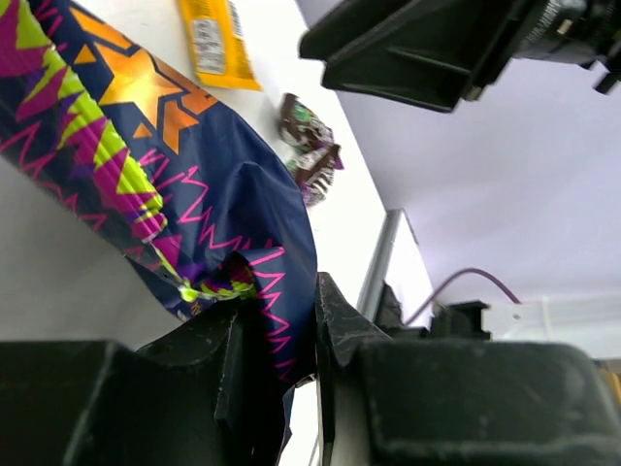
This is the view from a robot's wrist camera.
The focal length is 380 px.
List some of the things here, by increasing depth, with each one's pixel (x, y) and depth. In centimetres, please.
- yellow packet: [212, 27]; 30.4 cm
- brown candy wrapper: [300, 127]; 38.0 cm
- brown candy wrapper: [313, 172]; 40.7 cm

